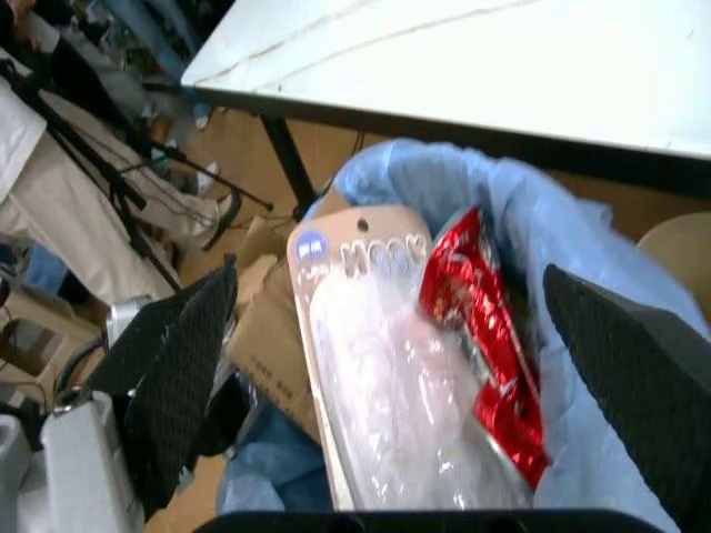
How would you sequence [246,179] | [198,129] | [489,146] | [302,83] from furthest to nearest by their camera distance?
1. [198,129]
2. [246,179]
3. [302,83]
4. [489,146]

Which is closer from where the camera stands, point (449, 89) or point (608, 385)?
point (608, 385)

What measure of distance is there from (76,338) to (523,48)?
246.9 centimetres

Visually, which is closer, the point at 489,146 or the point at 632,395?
the point at 632,395

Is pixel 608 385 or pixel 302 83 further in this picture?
pixel 302 83

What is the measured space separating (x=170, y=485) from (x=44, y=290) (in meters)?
2.684

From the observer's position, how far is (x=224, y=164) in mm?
2132

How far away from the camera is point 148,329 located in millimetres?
84

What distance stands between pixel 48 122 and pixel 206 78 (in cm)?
73.7

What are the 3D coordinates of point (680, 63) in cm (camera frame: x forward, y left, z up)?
(21.2, -19.5, 9.1)

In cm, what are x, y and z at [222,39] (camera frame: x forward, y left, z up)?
(67.0, 24.7, 32.4)

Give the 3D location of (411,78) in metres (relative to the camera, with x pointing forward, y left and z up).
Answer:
(0.335, -0.055, 0.134)

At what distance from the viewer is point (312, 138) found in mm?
1765

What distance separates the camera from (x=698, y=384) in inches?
2.67

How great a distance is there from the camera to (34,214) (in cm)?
98.4

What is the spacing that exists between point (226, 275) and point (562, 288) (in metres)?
0.102

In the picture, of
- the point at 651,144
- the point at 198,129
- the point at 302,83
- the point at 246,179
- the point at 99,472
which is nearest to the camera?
the point at 99,472

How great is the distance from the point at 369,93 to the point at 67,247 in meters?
1.146

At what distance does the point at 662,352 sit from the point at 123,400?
11.1 centimetres

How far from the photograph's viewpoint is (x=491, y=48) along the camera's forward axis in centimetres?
29.8

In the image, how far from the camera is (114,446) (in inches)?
2.64

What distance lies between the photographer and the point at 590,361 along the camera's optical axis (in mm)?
96

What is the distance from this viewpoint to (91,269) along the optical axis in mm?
1142
